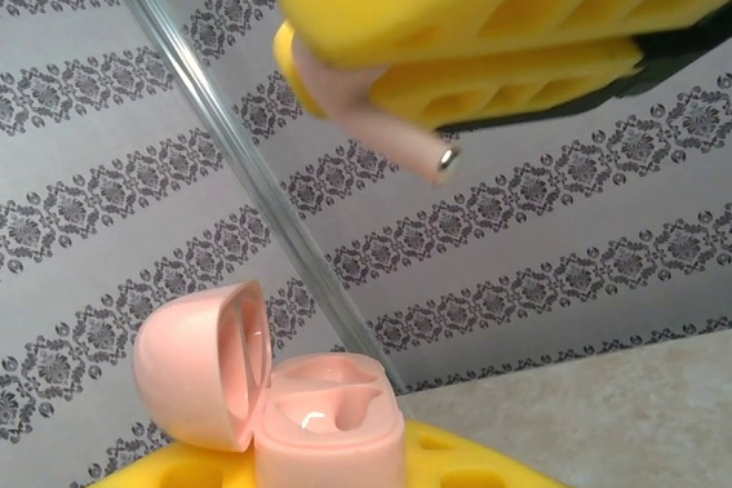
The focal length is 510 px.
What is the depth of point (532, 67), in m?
0.085
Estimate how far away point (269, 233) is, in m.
0.802
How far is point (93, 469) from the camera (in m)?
0.505
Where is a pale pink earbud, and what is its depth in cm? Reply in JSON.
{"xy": [371, 116], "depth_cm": 7.5}
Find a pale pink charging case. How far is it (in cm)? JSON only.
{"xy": [328, 462], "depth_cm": 5.9}
